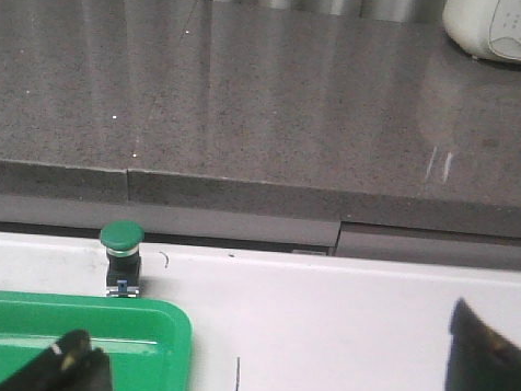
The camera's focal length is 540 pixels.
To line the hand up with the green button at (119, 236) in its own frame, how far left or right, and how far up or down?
left by 5.3 in, down by 4.5 in
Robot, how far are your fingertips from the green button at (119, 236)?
15.3 in
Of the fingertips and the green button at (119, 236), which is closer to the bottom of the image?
the fingertips
